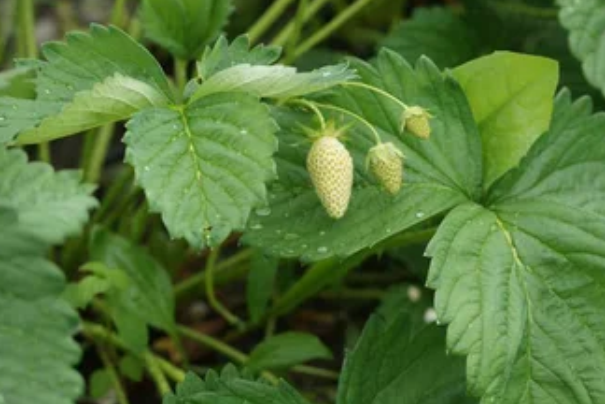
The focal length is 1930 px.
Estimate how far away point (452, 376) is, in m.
0.521
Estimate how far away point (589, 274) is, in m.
0.499
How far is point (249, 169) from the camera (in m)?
0.465
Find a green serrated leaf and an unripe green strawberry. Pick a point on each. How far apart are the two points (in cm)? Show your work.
Green serrated leaf: pixel (548, 313), depth ≈ 49.6 cm
Unripe green strawberry: pixel (331, 174), depth ≈ 48.7 cm
Offset across the image ≈ 6.6 cm
Depth offset = 49.6 - 48.7 = 0.9 cm
Total distance = √(offset across the image² + depth offset²) = √(6.6² + 0.9²) = 6.7 cm
